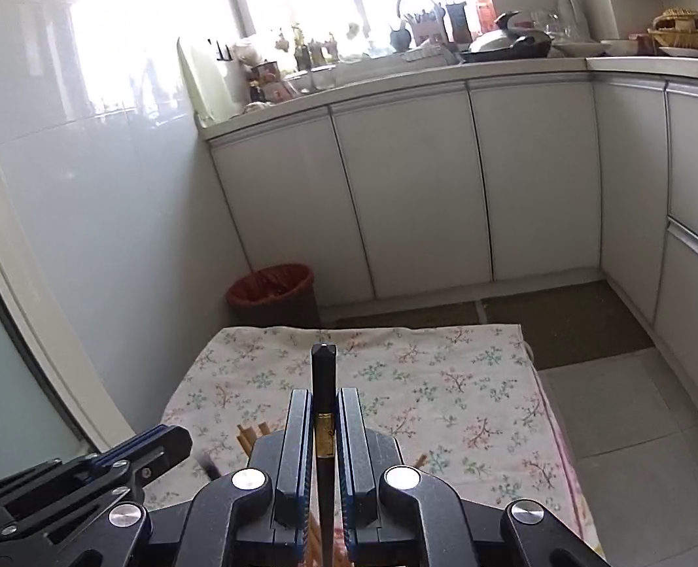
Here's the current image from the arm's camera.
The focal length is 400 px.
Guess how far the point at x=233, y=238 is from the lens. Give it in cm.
About 123.4 centimeters.
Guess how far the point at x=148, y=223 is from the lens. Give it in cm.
About 82.0 centimeters.
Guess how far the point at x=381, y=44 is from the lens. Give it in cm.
About 145.9 centimeters.
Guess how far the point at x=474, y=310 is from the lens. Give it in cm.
About 128.2 centimeters.
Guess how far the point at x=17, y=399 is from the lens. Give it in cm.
About 35.0 centimeters.
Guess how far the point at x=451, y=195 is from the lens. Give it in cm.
About 113.1 centimeters.
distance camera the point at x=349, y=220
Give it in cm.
About 120.0 centimeters.
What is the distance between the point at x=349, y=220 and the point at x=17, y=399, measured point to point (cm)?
About 99.6 centimeters.
